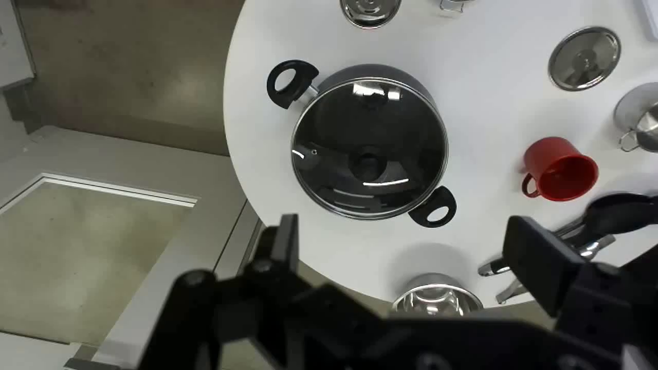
If this photo were rotated 90 degrees counterclockwise, would the small lid at (586, 54) be below or above the steel lid at (368, 136)?
Answer:
Above
If the small lid at (586, 54) should be pushed away from the steel lid at (368, 136), do the fingers go on its left or right side in the camera image?
Answer:
Left
Would someone be mistaken to describe the small lid at (586, 54) as bigger than the steel lid at (368, 136)?
Answer:
Yes
